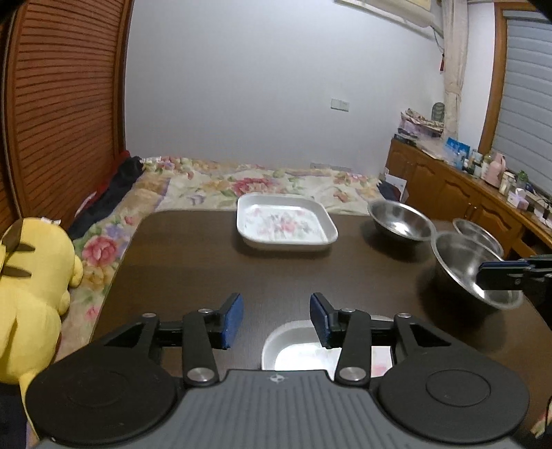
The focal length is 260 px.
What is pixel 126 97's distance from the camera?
153.5 cm

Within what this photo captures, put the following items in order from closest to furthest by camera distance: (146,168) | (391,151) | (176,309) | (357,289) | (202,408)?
1. (202,408)
2. (176,309)
3. (357,289)
4. (146,168)
5. (391,151)

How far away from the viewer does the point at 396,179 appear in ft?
6.355

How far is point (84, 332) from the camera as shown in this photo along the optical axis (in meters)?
0.402

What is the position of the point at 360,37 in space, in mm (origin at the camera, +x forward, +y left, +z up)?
(1526, -662, 1643)

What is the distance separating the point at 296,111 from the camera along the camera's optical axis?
1.851 m

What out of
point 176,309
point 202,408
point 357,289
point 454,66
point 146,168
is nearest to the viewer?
point 202,408

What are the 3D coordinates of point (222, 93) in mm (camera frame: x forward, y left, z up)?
(1684, 429, 1101)

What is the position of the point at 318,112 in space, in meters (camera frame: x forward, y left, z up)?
(1.875, -0.314, 1.024)

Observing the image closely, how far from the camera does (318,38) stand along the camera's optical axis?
152.0cm

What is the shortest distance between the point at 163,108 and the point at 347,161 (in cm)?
160.6

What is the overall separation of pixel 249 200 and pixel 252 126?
167.3cm

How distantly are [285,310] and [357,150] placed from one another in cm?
214.0

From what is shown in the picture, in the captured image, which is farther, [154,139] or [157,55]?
[154,139]

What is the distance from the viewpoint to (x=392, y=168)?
2.079m

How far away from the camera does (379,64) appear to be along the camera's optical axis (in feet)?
5.478

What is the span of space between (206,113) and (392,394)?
205.9 centimetres

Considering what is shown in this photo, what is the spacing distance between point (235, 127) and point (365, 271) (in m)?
1.839

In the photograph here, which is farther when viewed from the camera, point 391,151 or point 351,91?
point 391,151

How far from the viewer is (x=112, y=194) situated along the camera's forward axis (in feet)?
2.683

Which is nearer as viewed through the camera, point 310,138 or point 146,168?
point 146,168

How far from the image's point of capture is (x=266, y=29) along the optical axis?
1.440 metres

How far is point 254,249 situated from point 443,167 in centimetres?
168.7
